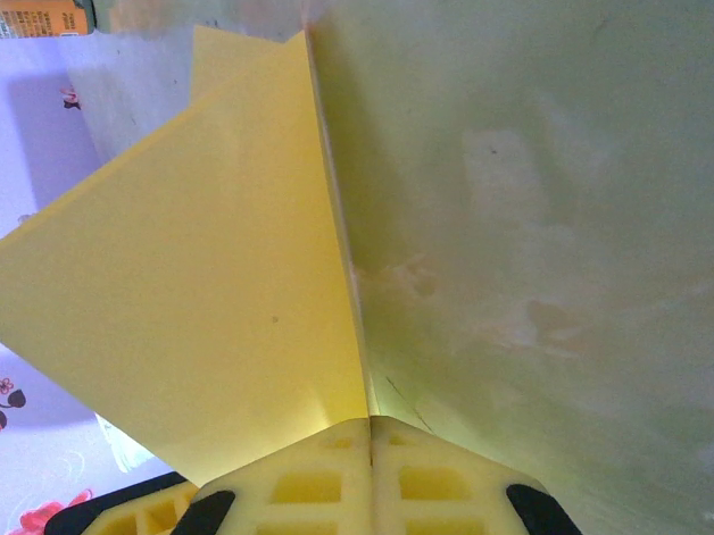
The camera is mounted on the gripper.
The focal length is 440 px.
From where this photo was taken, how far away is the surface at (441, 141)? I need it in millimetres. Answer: 76 millimeters
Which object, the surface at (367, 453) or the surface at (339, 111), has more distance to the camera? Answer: the surface at (339, 111)
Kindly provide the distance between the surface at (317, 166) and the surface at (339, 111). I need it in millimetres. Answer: 15 millimeters
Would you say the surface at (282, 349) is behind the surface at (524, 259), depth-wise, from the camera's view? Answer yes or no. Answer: yes
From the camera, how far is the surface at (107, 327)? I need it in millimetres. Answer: 97 millimeters
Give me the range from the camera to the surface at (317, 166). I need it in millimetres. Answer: 108 millimeters
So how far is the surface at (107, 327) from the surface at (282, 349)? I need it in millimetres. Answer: 42 millimeters
